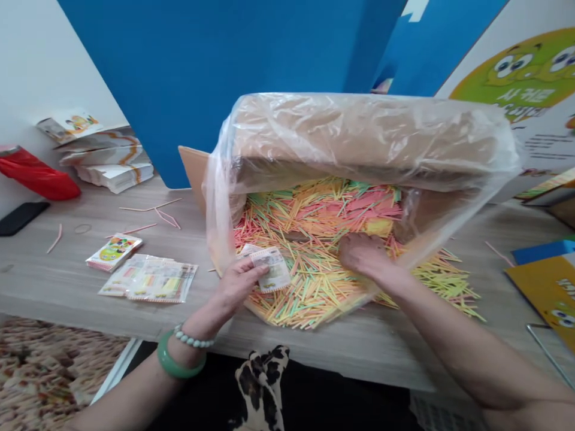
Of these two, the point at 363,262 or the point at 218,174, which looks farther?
the point at 363,262

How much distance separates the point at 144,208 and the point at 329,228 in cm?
54.5

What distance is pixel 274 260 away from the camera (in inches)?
13.11

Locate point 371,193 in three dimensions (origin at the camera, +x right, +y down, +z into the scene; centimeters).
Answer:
(20.5, -7.3, 51.3)

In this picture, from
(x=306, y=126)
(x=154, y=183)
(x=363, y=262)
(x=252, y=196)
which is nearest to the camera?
(x=306, y=126)

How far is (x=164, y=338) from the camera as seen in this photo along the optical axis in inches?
8.89

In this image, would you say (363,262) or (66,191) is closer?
(363,262)

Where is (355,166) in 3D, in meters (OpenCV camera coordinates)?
(0.099, -0.098, 0.305)

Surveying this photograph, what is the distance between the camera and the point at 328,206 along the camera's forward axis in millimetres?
501

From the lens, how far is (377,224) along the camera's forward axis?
1.646ft

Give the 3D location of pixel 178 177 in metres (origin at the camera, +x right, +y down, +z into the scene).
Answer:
(-0.321, -0.149, 0.515)

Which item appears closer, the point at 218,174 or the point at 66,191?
the point at 218,174

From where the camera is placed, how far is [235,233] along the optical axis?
1.372 ft

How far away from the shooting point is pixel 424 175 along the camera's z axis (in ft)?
1.03

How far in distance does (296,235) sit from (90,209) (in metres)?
0.63

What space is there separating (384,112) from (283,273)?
0.35 metres

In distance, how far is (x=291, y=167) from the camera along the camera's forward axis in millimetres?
304

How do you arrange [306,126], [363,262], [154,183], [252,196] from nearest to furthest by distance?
[306,126], [363,262], [252,196], [154,183]

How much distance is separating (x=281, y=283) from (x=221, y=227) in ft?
0.56

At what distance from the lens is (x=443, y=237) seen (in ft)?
1.26

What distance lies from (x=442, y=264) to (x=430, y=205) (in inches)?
8.97

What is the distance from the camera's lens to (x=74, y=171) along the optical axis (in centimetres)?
57.0

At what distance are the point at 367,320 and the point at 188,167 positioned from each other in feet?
1.72
